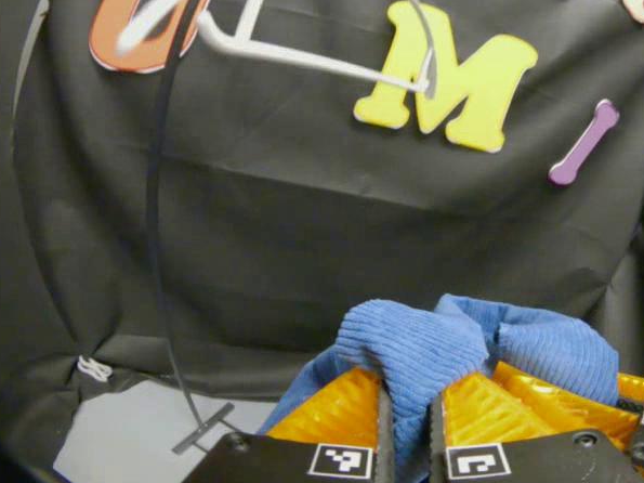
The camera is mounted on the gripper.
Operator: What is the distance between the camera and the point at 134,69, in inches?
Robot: 20.8 in.
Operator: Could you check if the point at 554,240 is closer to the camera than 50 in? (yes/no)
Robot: Yes
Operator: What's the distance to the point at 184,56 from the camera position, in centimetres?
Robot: Depth: 52.4 cm.
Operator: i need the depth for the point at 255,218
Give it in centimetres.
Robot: It's about 73.1 cm away.
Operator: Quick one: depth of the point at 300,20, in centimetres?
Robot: Its depth is about 51.5 cm.
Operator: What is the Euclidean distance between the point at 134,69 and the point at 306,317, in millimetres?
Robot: About 780 mm, straight-line.
